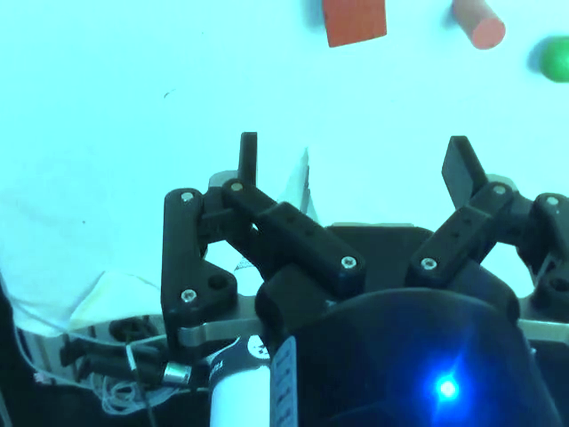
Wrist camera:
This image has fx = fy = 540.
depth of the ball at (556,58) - 496 mm
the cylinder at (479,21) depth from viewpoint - 436 mm
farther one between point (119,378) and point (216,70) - point (119,378)
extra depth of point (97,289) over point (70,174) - 128 mm
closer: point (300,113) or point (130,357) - point (300,113)
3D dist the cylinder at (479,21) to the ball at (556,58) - 110 mm
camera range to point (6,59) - 511 mm
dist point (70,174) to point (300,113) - 266 mm
